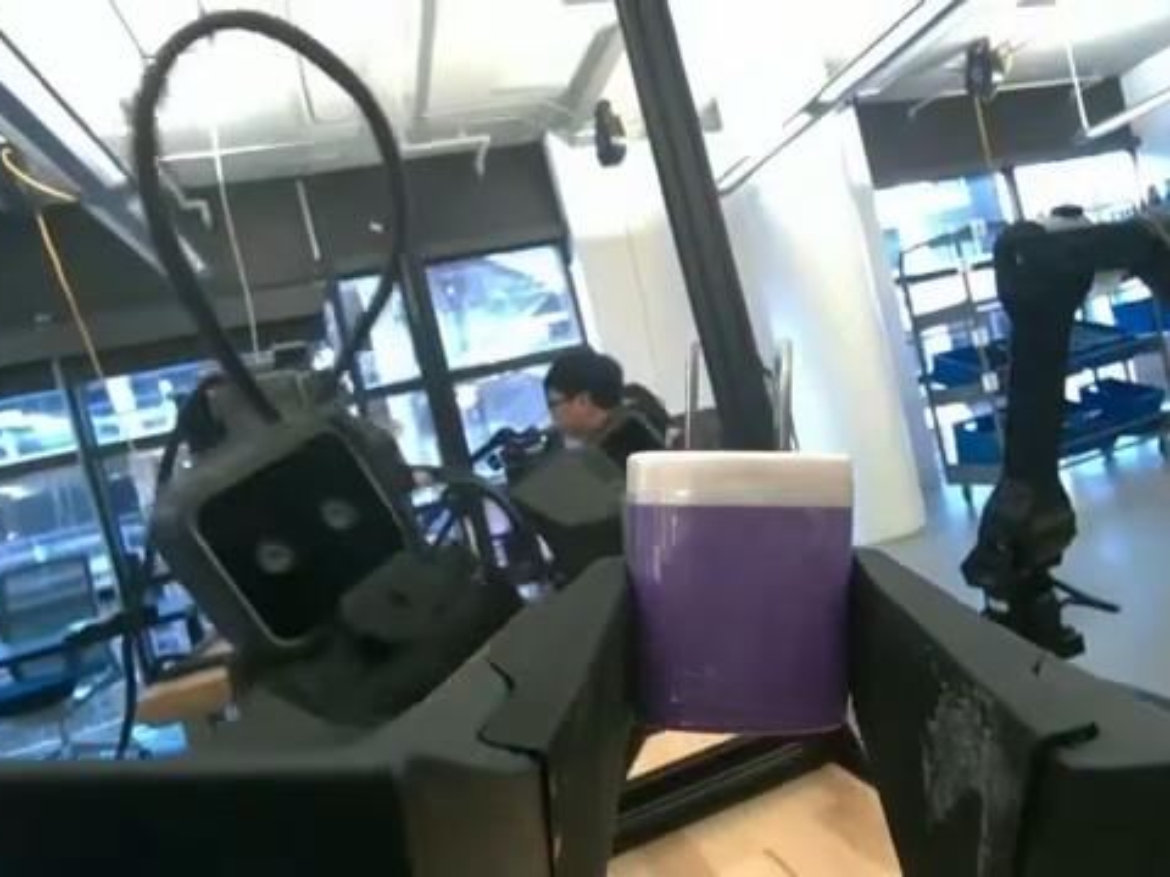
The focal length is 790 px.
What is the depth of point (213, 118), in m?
3.729
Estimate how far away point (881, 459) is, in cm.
427.7
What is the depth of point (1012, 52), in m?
4.536
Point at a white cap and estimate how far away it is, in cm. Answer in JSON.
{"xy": [739, 481], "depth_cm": 9.7}
